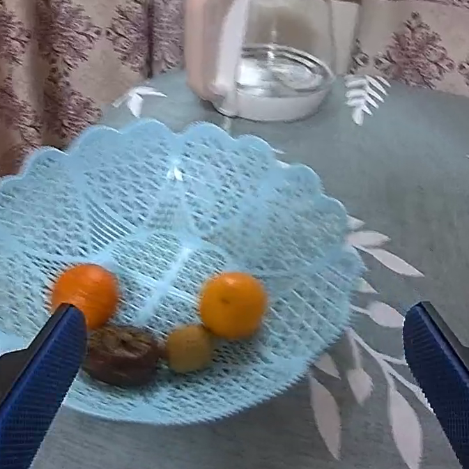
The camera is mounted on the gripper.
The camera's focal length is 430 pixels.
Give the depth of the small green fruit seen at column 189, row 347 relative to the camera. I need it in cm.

20.5cm

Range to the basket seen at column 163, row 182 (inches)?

12.1in

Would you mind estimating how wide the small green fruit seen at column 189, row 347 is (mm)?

25mm

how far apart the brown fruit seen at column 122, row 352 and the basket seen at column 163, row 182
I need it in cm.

14.5cm

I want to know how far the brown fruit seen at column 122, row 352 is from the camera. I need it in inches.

7.5in

